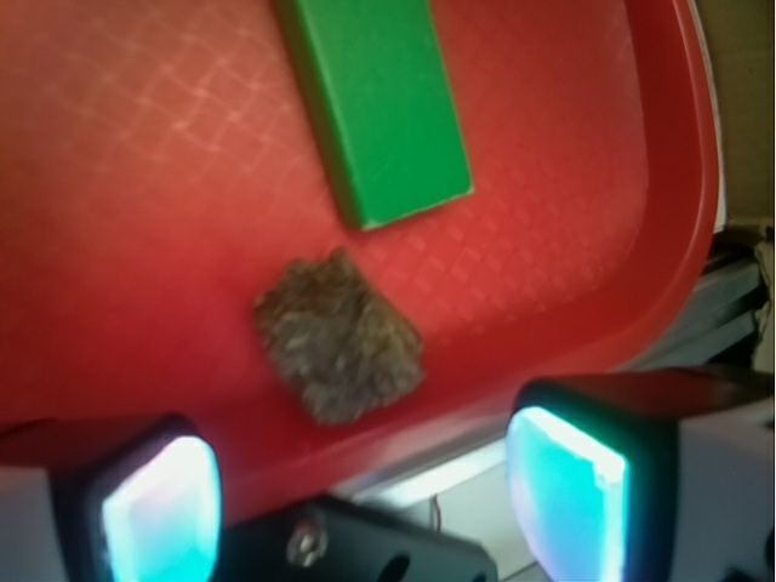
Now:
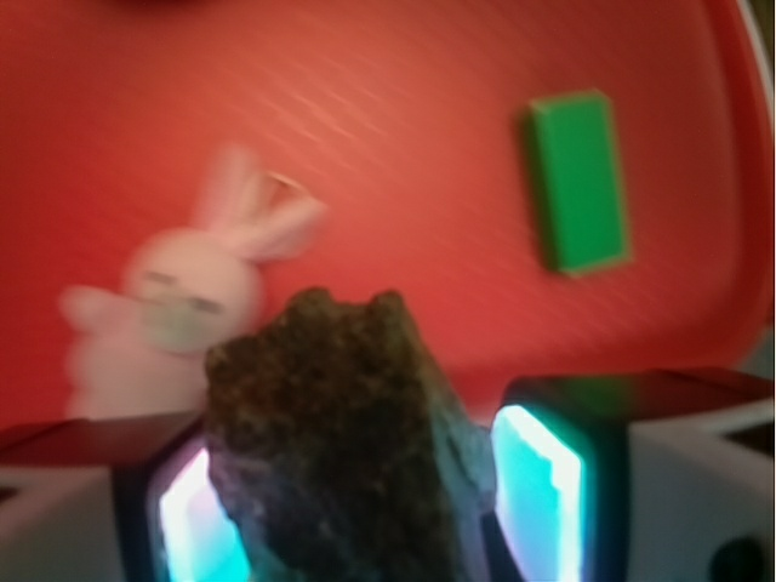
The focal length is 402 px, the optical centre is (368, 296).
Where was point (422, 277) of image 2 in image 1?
[124, 257]
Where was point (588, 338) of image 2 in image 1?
[435, 326]
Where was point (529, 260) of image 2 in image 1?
[318, 212]
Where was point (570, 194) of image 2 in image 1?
[354, 87]
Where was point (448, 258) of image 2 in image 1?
[167, 221]
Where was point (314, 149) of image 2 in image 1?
out of view
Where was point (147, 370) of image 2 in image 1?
out of view
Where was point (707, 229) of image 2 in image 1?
[596, 151]
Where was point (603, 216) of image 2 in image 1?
[420, 125]
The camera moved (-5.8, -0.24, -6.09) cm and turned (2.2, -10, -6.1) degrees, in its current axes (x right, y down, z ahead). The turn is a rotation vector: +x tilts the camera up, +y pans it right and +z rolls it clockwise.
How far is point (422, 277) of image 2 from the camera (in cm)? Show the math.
Same point in image 1: (124, 257)
Lens distortion: small
With the camera's turn undone = (124, 257) rotated by (-2.2, 10, 6.1) degrees = (216, 255)
Disparity in x = 216 - 422 = -206 px
Pixels from centre = 216 - 368 = -152 px
Depth = (focal length * move right - pixels from centre * move ahead) / disparity = (402 * (-5.8) - (-152) * (-6.09)) / (-206) = (-2331.6 - 925.68) / (-206) = -3257.28 / (-206) = 15.8 cm
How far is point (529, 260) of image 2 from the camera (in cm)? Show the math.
Same point in image 1: (318, 212)
Lens distortion: small
With the camera's turn undone = (318, 212) rotated by (-2.2, 10, 6.1) degrees = (397, 227)
Disparity in x = 397 - 529 = -132 px
Pixels from centre = 397 - 368 = 29 px
Depth = (focal length * move right - pixels from centre * move ahead) / disparity = (402 * (-5.8) - 29 * (-6.09)) / (-132) = (-2331.6 - (-176.61)) / (-132) = -2154.99 / (-132) = 16.3 cm
